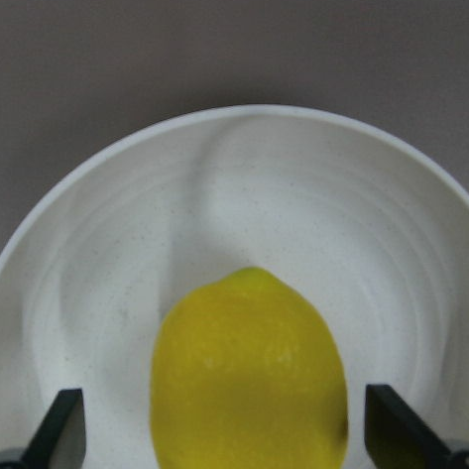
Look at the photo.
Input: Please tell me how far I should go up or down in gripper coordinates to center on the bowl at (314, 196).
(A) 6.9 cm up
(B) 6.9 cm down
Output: A
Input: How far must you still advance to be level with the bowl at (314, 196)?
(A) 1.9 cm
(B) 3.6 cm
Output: A
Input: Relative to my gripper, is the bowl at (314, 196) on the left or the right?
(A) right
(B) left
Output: A
